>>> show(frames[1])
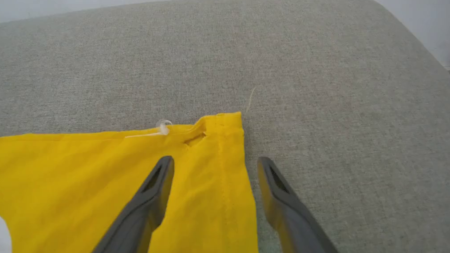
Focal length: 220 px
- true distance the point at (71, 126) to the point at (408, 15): 66.9 centimeters
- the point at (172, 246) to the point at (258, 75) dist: 15.3 centimeters
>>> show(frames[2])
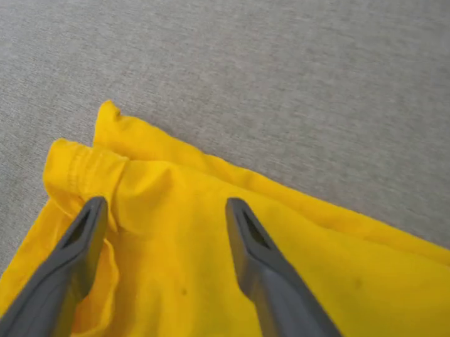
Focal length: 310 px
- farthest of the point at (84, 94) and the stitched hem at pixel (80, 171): the point at (84, 94)
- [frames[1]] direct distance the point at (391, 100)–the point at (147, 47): 23.3 centimeters
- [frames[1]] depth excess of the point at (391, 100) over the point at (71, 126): 2.8 centimeters
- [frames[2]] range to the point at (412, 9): 19.2 centimeters
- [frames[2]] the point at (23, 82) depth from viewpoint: 21.6 centimeters
